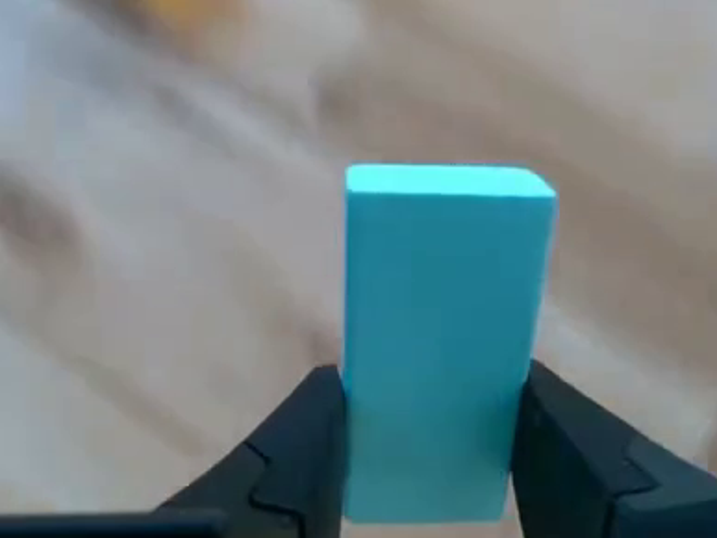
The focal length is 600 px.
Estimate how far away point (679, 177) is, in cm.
16.7
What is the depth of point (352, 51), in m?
0.182
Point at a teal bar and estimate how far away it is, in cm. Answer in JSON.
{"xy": [449, 221], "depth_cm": 8.3}
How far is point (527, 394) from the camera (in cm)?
9.2
